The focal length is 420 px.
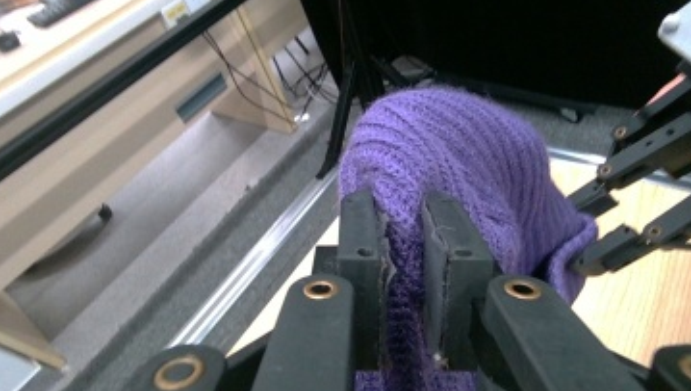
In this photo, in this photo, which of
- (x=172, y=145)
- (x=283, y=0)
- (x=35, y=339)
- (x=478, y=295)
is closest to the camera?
(x=478, y=295)

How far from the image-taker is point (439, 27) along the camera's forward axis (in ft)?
4.99

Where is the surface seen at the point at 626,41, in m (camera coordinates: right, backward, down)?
(0.791, -1.154, -0.434)

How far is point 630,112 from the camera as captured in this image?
131.2 centimetres

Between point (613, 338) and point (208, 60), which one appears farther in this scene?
point (208, 60)

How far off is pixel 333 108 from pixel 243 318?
96.7cm

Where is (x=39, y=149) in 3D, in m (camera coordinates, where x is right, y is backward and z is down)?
(-0.584, -0.799, -0.088)

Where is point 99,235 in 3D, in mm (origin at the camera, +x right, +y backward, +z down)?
(-967, -1641, 159)

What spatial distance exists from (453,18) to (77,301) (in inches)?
64.31

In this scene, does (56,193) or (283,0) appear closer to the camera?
(56,193)

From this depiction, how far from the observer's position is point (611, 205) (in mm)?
224

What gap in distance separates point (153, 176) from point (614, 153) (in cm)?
186.3

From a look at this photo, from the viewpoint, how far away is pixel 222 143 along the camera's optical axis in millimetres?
1847

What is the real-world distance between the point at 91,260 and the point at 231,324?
705 millimetres

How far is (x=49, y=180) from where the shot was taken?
44.62 inches

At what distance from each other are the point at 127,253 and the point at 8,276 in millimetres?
415

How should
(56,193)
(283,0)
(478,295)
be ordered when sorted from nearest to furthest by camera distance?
(478,295) < (56,193) < (283,0)

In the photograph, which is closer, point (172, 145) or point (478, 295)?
point (478, 295)

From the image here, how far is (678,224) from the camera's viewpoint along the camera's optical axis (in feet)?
0.61

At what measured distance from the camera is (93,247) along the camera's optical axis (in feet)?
5.26

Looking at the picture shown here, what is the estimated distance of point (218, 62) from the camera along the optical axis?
1418 millimetres

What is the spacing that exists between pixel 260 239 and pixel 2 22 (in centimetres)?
102.2

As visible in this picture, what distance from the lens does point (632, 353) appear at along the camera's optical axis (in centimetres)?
38.3
